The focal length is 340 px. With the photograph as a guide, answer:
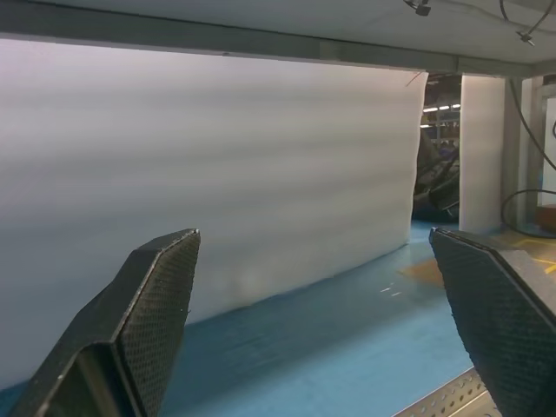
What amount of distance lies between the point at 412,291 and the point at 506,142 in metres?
0.575

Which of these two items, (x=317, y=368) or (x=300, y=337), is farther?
(x=300, y=337)

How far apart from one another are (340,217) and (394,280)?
6.62 inches

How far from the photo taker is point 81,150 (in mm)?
432

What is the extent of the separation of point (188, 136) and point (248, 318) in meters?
0.312

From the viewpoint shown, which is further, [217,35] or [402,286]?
[402,286]

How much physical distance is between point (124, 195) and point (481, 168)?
877 millimetres

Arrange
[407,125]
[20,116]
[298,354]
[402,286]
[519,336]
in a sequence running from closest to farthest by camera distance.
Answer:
[519,336], [20,116], [298,354], [402,286], [407,125]

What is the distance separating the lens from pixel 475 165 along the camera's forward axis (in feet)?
2.938

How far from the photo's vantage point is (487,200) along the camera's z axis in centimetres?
92.8

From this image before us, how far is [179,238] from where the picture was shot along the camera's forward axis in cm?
8.9

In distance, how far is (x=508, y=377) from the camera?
6.9 cm

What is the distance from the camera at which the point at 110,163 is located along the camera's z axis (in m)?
0.453

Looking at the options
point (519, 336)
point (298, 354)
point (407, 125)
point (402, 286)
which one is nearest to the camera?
point (519, 336)

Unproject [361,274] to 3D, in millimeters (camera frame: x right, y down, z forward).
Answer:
(181, 141, 732)

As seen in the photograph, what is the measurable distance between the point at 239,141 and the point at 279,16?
198 millimetres

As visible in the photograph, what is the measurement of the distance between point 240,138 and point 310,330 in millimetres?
321

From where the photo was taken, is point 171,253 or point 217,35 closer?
point 171,253

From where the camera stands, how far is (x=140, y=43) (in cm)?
38.2

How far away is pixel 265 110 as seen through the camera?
0.565m

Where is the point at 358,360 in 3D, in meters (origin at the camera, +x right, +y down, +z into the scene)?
(0.105, 0.196, 0.442)

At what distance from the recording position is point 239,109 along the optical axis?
0.539m

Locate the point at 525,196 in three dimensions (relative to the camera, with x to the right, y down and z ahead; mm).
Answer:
(692, -36, 942)
